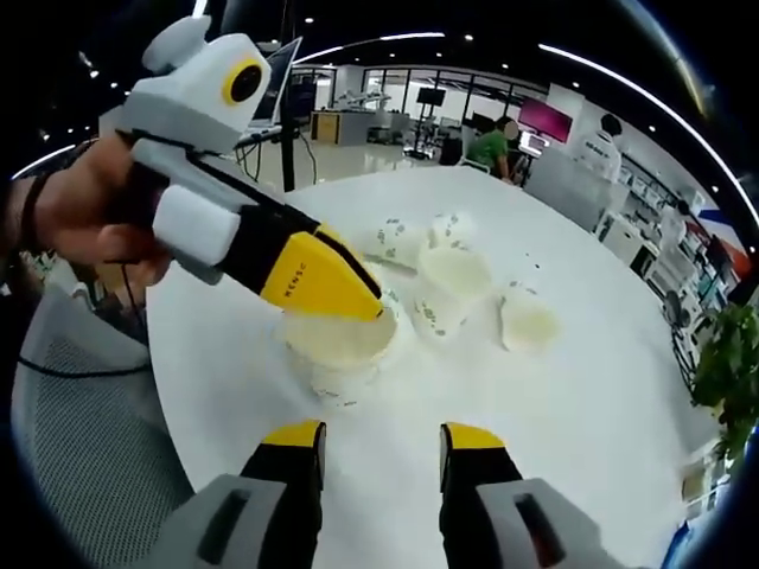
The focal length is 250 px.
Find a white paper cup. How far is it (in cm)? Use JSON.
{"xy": [454, 279], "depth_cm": 22.5}
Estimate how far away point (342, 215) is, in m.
0.448
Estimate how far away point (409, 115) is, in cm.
385.1
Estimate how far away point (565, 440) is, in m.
0.186
